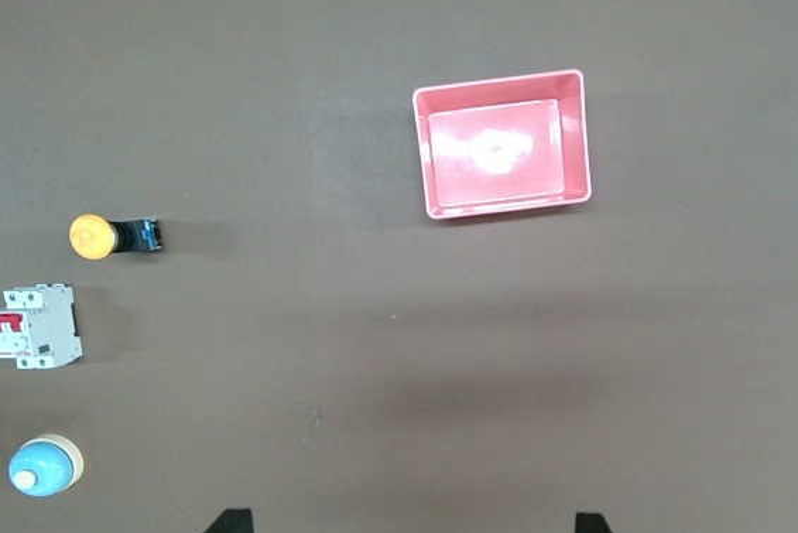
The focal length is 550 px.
> width of the yellow button at (92, 236), in m? No need to be exact.
0.04 m
> What's the camera depth reading for the yellow button at (92, 236), in m? No need to be exact.
0.47 m
> Looking at this photo, what's the depth of the pink box at (503, 140), in m? No need to be exact.
0.53 m
